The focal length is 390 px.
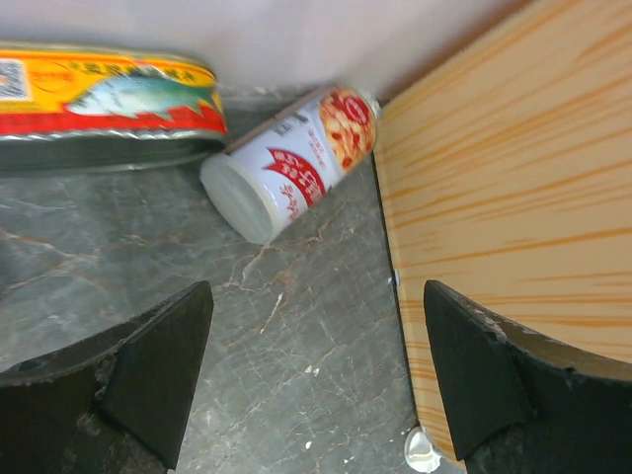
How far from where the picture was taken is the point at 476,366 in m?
0.098

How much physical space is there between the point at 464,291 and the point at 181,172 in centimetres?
22.2

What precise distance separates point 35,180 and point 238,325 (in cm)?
15.4

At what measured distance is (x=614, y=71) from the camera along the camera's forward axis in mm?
192

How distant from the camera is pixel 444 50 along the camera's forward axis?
0.293 meters

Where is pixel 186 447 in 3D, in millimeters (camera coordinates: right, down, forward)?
(-86, 134, 242)

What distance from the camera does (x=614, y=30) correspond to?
7.51 inches

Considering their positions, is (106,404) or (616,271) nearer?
(106,404)

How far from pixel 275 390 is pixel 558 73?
0.891ft

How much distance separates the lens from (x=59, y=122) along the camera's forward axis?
0.177 metres

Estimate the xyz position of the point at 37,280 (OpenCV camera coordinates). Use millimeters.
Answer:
(-162, 25, 217)

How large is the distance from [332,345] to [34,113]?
0.242m

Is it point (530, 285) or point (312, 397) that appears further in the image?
point (312, 397)

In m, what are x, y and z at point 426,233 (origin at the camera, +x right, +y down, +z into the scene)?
(0.084, -0.002, 0.312)

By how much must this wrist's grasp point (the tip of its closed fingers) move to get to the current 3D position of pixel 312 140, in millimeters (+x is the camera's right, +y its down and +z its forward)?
(-4, -82, 104)

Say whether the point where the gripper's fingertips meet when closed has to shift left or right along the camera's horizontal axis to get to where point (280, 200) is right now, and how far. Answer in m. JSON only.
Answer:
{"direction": "left", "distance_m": 0.023}

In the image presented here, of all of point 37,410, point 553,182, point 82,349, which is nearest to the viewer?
point 37,410

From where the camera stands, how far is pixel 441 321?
0.124 metres

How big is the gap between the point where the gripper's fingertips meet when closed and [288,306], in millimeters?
153

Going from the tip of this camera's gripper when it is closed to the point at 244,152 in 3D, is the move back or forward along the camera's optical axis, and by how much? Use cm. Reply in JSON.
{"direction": "forward", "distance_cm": 8.5}

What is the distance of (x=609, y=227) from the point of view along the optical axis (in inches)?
7.81

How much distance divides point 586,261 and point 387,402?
197mm

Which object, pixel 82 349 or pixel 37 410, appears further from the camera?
pixel 82 349

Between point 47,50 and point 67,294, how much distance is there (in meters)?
0.131

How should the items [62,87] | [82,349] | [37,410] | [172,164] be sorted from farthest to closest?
[172,164] → [62,87] → [82,349] → [37,410]

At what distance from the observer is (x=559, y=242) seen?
221mm

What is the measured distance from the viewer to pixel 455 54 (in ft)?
0.993
